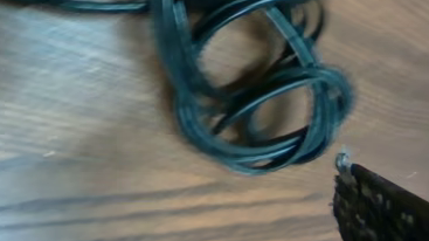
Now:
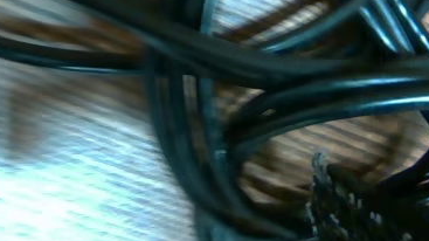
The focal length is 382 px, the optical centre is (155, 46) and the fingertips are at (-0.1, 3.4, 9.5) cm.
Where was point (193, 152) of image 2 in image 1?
[180, 45]
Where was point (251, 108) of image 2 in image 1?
[202, 21]
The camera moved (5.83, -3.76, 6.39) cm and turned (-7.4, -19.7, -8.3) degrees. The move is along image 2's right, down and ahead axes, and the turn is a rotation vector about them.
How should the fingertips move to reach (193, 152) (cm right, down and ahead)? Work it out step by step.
Match in image 1: (180, 45)
Lens distortion: small
With the camera's turn undone = (180, 45) rotated by (7.4, 19.7, 8.3) degrees = (325, 7)
Shift in y = 7 - 152 = -145 px
Pixels from centre = 7 - 46 = -39 px
Depth = (focal length · move down - pixels from centre · move ahead) / shift = (382 · (-3.76) - (-39) · 6.39) / (-145) = (-1436.32 - (-249.21)) / (-145) = -1187.11 / (-145) = 8.2 cm
Right of the camera = (x - centre x) · depth / focal length = (193 - 155) · 8.2 / 382 = 0.8 cm
Down from the camera = (y - centre y) · depth / focal length = (152 - 46) · 8.2 / 382 = 2.3 cm
Offset = (right, down, depth) - fingertips = (0.8, 2.3, 8.2) - (-0.1, 3.4, 9.5) = (0.9, -1.1, -1.3) cm
Between the fingers? maybe
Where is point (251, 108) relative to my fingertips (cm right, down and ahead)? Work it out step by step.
Match in image 1: (202, 21)
Lens distortion: small
With the camera's turn undone = (202, 21) rotated by (7.4, 19.7, 8.3) degrees = (357, -17)
Shift in y = -17 - 108 = -125 px
Pixels from centre = -17 - 46 = -63 px
Depth = (focal length · move down - pixels from centre · move ahead) / shift = (382 · (-3.76) - (-63) · 6.39) / (-125) = (-1436.32 - (-402.57)) / (-125) = -1033.75 / (-125) = 8.3 cm
Right of the camera = (x - centre x) · depth / focal length = (251 - 155) · 8.3 / 382 = 2.1 cm
Down from the camera = (y - centre y) · depth / focal length = (108 - 46) · 8.3 / 382 = 1.3 cm
Offset = (right, down, depth) - fingertips = (2.1, 1.3, 8.3) - (-0.1, 3.4, 9.5) = (2.2, -2.1, -1.2) cm
Between the fingers? no
